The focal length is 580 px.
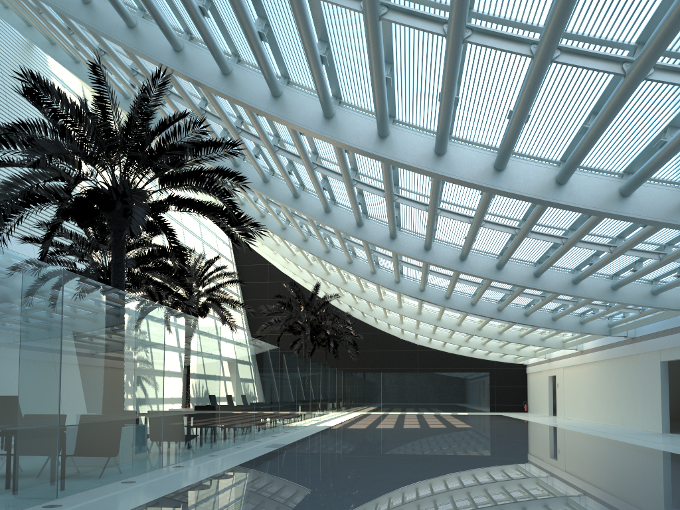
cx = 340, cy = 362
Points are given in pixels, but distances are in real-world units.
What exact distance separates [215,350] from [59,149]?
4740 millimetres

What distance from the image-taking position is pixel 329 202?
51.2 ft

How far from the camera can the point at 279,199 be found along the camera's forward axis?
619 inches

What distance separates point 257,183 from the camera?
1581 centimetres

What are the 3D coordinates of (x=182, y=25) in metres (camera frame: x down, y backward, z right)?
(-5.63, -9.66, -2.63)

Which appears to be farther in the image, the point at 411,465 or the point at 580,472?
the point at 411,465

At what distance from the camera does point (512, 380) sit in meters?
38.9

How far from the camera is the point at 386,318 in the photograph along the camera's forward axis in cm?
3348

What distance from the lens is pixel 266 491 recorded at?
7.46m

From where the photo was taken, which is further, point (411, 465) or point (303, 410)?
point (303, 410)

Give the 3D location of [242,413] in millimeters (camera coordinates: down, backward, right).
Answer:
(1222, -13971, -2348)

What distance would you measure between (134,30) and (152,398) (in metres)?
6.30

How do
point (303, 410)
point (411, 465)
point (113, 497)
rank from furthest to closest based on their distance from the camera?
1. point (303, 410)
2. point (411, 465)
3. point (113, 497)

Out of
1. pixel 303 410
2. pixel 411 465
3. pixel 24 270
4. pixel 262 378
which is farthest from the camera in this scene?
pixel 303 410

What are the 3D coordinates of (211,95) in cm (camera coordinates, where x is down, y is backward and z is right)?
(-518, -1123, -249)

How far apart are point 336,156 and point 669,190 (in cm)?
572

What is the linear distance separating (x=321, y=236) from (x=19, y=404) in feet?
48.3

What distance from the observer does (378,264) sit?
21.5 m

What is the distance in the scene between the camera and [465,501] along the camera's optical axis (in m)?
6.80

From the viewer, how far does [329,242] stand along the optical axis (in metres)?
21.8

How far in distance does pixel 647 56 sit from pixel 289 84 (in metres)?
5.78

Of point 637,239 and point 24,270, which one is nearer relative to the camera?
point 24,270

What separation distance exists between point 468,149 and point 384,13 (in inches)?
125
